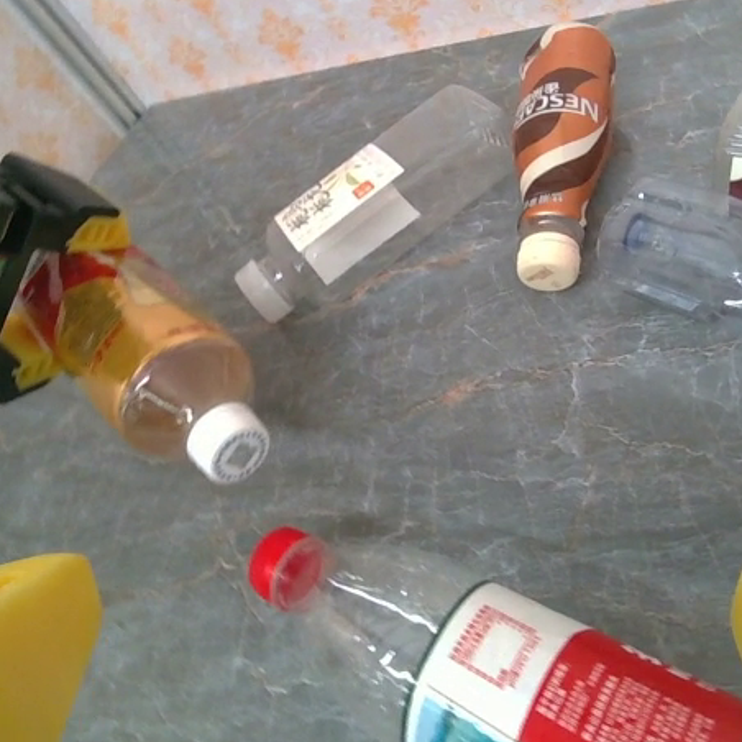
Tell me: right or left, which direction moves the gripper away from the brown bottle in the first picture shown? left
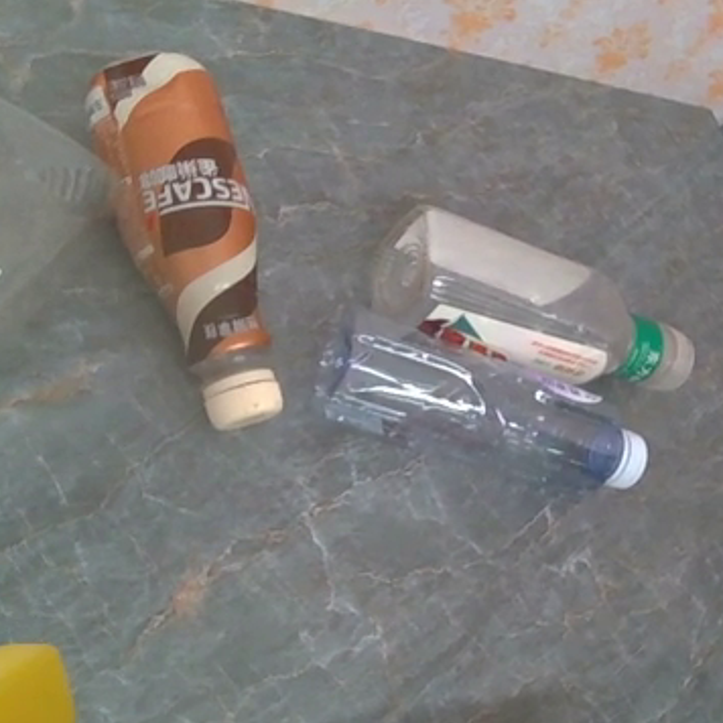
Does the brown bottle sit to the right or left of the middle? left
